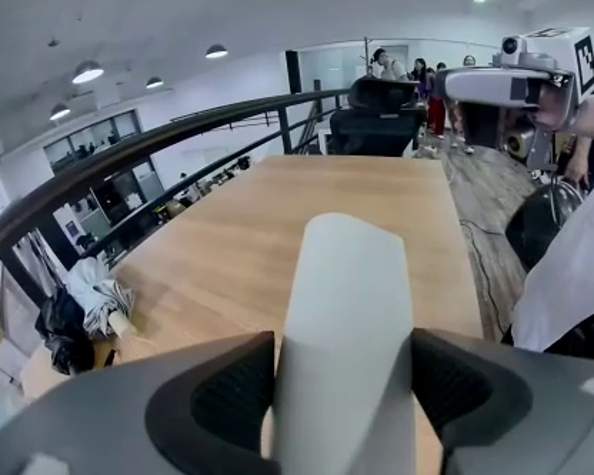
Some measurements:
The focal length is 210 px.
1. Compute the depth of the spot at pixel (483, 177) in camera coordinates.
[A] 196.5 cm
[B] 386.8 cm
[A]
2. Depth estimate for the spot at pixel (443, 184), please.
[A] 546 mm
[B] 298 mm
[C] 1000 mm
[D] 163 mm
[A]
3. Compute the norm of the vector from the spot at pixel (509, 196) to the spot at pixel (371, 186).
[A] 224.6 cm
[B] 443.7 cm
[A]
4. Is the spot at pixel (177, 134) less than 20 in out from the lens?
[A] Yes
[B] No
[B]
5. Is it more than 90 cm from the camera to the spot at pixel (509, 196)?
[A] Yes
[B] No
[A]
